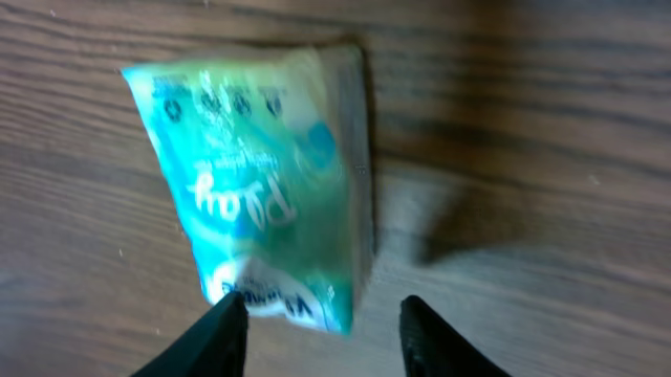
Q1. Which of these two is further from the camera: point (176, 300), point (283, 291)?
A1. Point (176, 300).

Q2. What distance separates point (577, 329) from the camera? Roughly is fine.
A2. About 4 inches.

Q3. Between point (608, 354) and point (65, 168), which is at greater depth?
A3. Point (65, 168).

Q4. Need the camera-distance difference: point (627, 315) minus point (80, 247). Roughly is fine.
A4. About -3 inches.

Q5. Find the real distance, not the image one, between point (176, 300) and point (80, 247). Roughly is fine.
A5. About 2 inches.

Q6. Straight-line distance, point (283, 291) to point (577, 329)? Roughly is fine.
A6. About 3 inches.

